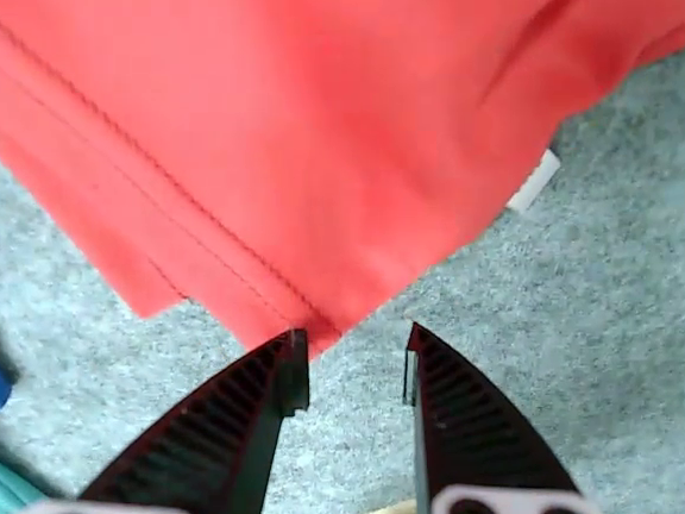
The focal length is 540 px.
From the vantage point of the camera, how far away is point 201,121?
4.62 inches

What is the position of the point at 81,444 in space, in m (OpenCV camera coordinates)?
(-0.085, 0.061, 0.174)

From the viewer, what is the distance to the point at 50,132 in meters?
0.116

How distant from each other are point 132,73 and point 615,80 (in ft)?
0.327

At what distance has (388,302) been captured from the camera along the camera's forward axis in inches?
5.83

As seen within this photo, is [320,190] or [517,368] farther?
[517,368]

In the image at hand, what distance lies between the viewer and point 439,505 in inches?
2.91

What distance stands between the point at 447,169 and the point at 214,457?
0.258 feet

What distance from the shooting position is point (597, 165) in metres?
0.128

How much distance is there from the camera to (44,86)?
0.364 ft

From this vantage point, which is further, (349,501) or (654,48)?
(349,501)

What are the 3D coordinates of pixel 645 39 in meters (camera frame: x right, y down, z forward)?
(0.060, -0.043, 0.110)

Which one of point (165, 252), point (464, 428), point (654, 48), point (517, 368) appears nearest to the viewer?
point (464, 428)

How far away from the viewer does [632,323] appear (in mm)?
156

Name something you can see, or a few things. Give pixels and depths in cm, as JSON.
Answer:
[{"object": "red shirt", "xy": [318, 133], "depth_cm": 12.0}, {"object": "smaller white tag", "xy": [533, 182], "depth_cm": 13.0}]

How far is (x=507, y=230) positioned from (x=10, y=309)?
0.131m

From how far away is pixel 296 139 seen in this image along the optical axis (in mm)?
121

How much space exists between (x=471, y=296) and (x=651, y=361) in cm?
6.3
